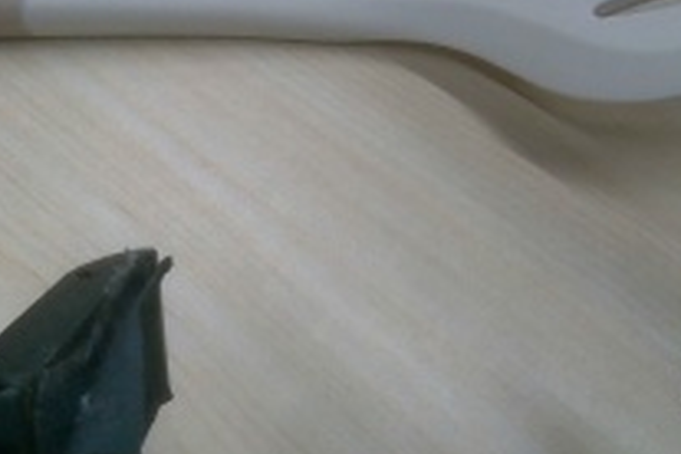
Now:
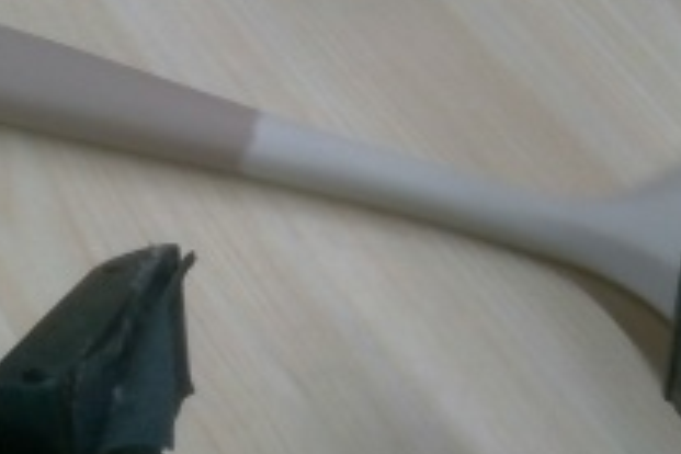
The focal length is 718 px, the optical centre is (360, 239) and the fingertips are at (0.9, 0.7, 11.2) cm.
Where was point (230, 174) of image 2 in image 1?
[18, 39]
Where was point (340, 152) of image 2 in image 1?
out of view
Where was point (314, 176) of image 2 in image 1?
[103, 19]
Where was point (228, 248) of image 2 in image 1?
[35, 111]
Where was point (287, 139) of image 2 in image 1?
out of view
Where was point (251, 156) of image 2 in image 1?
[33, 14]
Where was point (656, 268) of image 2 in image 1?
[476, 20]
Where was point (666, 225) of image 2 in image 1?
out of view
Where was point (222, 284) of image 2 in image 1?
[41, 150]
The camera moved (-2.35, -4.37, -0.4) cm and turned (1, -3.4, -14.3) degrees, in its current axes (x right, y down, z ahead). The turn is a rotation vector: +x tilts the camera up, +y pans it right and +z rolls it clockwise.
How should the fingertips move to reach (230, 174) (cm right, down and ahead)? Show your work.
Match in image 1: (18, 39)
Lens distortion: small
With the camera's turn undone = (18, 39) rotated by (-1, 3.4, 14.3) degrees = (126, -14)
Disparity in y = -14 - 174 = -188 px
Pixels from centre = -14 - 239 = -253 px
Depth = (focal length * move down - pixels from centre * move ahead) / disparity = (718 * (-4.37) - (-253) * (-0.4)) / (-188) = (-3137.66 - 101.2) / (-188) = -3238.86 / (-188) = 17.2 cm
Right of the camera = (x - centre x) * depth / focal length = (230 - 360) * 17.2 / 718 = -3.1 cm
Down from the camera = (y - centre y) * depth / focal length = (174 - 239) * 17.2 / 718 = -1.6 cm
Offset = (right, down, depth) - fingertips = (-3.1, -1.6, 17.2) - (0.9, 0.7, 11.2) = (-4.0, -2.3, 6.0) cm
Between the fingers? no
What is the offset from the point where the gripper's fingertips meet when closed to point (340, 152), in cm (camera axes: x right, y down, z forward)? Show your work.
Match in image 1: out of view, so can't triangulate
Estimated depth ≈ 16.9 cm
Right of the camera = (x - centre x) * depth / focal length = (340 - 360) * 16.9 / 718 = -0.5 cm
Down from the camera = (y - centre y) * depth / focal length = (152 - 239) * 16.9 / 718 = -2.0 cm
Offset = (right, down, depth) - fingertips = (-0.5, -2.0, 16.9) - (0.9, 0.7, 11.2) = (-1.4, -2.7, 5.7) cm
Between the fingers? no
